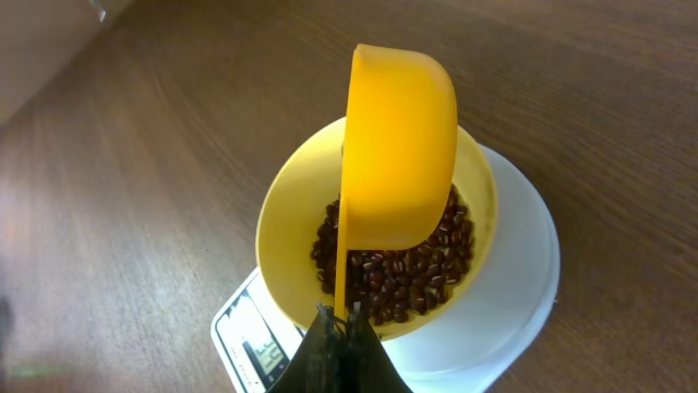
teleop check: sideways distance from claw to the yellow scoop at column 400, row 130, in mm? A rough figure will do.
17 millimetres to the right
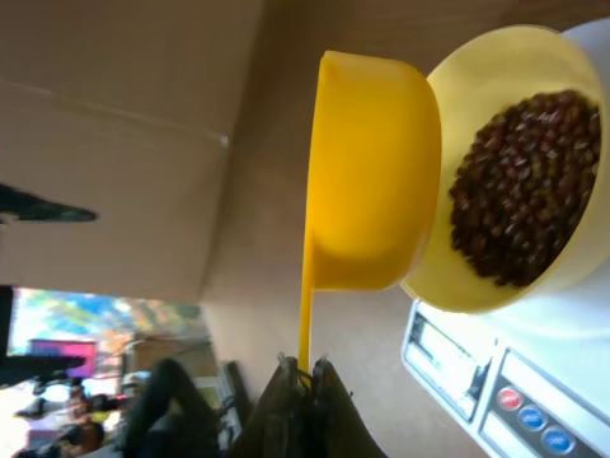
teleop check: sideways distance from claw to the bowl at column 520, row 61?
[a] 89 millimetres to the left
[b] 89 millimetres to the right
[b]
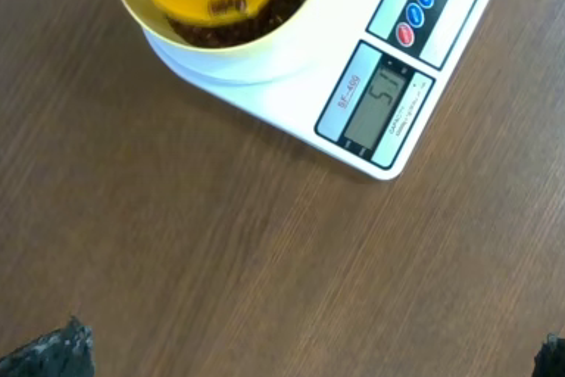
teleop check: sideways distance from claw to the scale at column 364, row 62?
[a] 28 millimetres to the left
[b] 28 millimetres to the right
[b]
